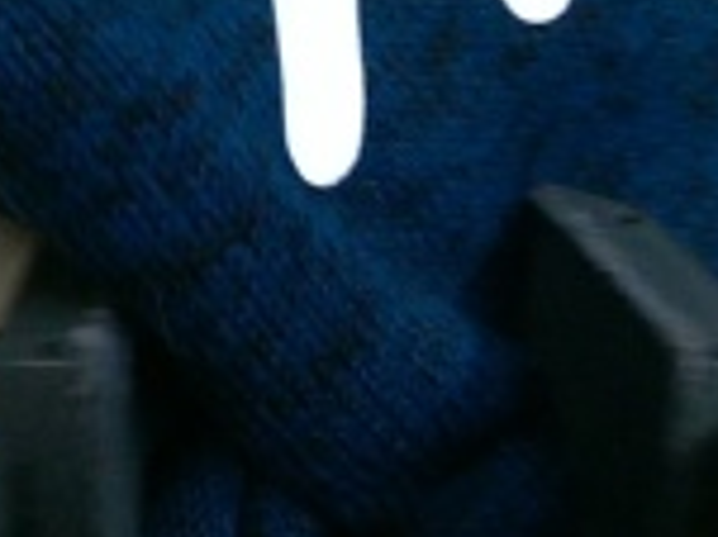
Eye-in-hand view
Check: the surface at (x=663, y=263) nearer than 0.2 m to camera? yes
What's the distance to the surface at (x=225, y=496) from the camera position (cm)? about 8.3 cm
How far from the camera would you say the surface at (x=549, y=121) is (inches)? about 4.0 in
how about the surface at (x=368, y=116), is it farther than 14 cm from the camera no
